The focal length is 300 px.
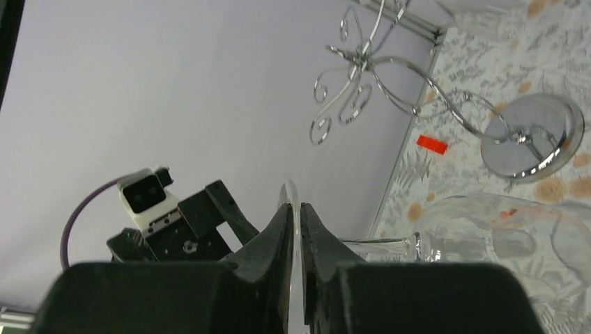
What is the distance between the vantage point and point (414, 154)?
750 millimetres

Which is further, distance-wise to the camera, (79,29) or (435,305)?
(79,29)

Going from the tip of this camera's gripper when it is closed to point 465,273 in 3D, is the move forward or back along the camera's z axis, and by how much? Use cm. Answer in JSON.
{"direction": "back", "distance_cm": 11.7}

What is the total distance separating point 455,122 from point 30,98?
0.943 meters

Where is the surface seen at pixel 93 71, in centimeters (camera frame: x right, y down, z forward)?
(-47.1, -22.9, 68.6)

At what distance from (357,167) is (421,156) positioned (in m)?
0.197

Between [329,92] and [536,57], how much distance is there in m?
0.447

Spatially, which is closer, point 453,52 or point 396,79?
point 453,52

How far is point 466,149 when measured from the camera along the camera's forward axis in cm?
59.8

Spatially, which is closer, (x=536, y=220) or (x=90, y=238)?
(x=536, y=220)

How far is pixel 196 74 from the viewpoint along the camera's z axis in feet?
2.420

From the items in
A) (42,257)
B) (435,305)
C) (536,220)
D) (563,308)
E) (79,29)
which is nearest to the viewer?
(435,305)

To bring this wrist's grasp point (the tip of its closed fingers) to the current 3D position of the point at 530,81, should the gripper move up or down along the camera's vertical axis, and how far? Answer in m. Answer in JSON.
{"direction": "up", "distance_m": 0.171}

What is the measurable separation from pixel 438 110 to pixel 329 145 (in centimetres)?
28.6

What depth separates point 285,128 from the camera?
80.9 cm

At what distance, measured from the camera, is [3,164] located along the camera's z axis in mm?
673

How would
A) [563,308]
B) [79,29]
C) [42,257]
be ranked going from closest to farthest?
[563,308]
[79,29]
[42,257]

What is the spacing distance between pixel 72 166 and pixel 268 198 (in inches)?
18.76

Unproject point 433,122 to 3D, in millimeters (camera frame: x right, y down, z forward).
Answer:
(324, -116, 719)

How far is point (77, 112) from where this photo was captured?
69.1 cm

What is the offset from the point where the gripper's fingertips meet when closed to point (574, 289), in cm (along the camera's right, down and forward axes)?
(34.4, 13.0, 22.1)

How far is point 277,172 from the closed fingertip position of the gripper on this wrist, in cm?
67.7

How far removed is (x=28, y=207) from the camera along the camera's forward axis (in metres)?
0.696

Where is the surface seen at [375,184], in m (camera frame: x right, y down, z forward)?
(0.229, 0.040, 0.897)

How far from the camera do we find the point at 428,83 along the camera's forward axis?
72.5 centimetres

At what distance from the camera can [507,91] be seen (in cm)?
55.0

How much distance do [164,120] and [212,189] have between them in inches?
17.84
